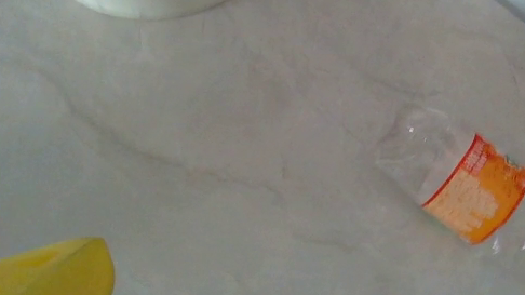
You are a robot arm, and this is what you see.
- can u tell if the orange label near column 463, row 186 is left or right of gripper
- Right
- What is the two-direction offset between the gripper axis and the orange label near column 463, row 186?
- 8.4 centimeters to the right; 8.3 centimeters down
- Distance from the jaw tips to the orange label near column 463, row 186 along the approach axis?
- Approx. 13.2 centimeters
